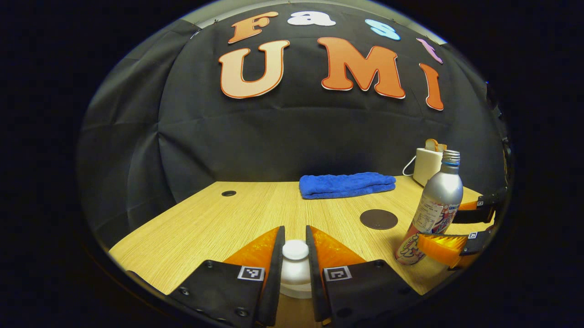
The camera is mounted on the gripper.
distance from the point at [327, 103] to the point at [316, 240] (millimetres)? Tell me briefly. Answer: About 519 mm, straight-line.
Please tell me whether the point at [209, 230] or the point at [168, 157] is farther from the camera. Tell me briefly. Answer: The point at [168, 157] is further away.
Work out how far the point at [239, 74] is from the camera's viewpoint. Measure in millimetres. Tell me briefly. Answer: Close to 466 mm.
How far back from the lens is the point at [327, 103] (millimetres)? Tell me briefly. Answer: Roughly 484 mm from the viewpoint.
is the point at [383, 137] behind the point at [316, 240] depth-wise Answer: yes
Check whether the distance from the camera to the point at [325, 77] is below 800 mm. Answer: yes
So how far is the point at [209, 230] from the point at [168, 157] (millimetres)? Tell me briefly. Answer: 522 mm or so.
